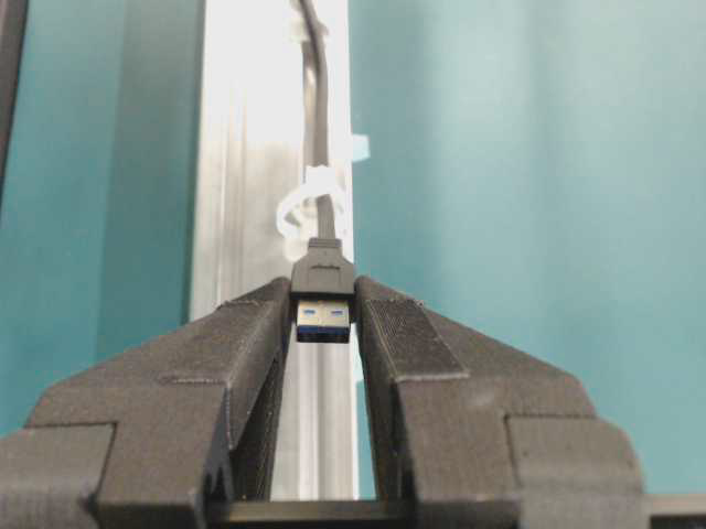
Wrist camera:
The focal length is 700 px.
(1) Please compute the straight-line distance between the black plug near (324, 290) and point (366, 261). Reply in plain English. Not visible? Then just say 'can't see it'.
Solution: It's about 128 millimeters.
